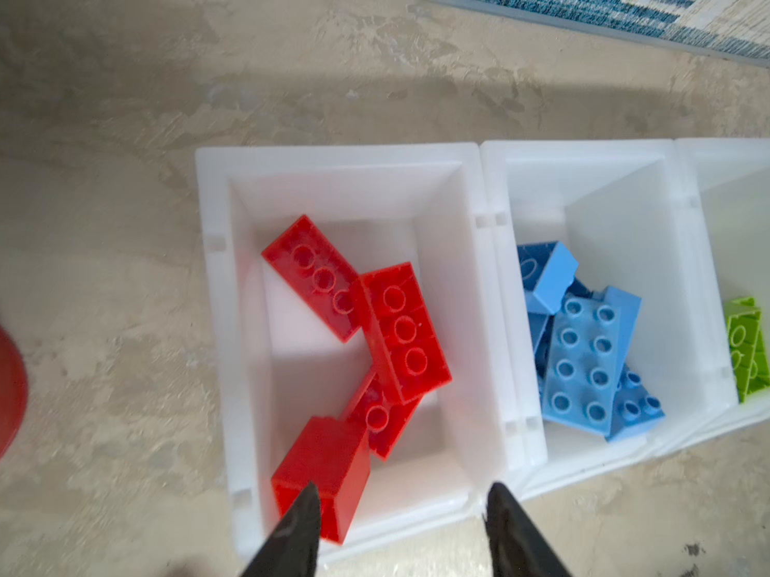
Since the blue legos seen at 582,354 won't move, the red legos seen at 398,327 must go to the right in the image to meet it.
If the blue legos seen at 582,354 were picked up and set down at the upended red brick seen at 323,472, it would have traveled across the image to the left.
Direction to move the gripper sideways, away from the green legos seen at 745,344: left.
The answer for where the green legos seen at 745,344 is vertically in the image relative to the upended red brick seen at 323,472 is up.
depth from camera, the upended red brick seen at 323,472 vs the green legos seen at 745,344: closer
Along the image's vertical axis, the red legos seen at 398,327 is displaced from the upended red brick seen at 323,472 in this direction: up.
